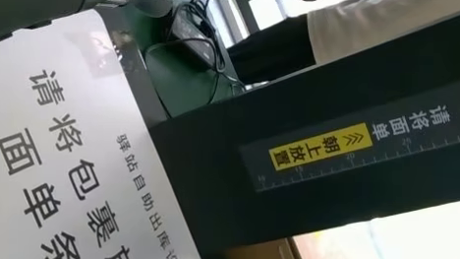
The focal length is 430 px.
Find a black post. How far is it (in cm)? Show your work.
Position in the image: (413, 137)
Edge pixels: (393, 42), (451, 201)
Apparent span = √((451 - 393)² + (201 - 42)²) = 169 px
Physical span ≈ 13.7 cm
Depth = focal length · physical span / apparent span = 430 · 13.7 / 169 = 34.9 cm
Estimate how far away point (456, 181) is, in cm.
33.8
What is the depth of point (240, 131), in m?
0.402
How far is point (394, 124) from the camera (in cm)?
34.9
